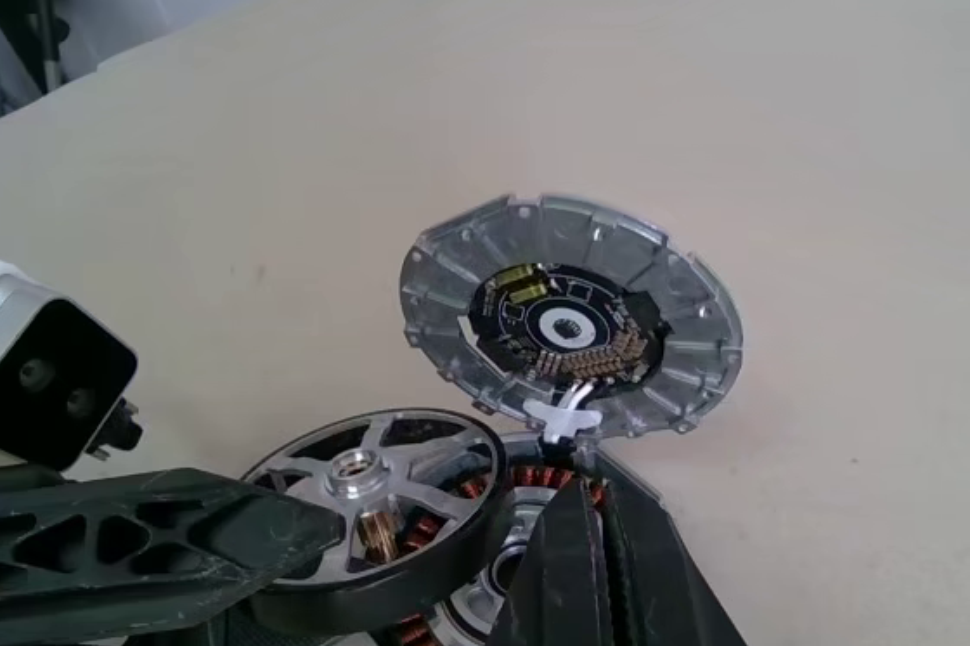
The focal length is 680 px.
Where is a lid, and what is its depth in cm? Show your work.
Location: (558, 307)
Edges: (409, 253), (732, 384)
Size in pixels = √((732 − 409)² + (384 − 253)²) = 349 px
True size ≈ 8.4 cm
Distance from the camera = focal length × true size / size in pixels = 680 × 8.4 / 349 = 16.4 cm
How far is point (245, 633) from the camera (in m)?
0.165
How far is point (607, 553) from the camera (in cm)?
8.2
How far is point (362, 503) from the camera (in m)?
0.162
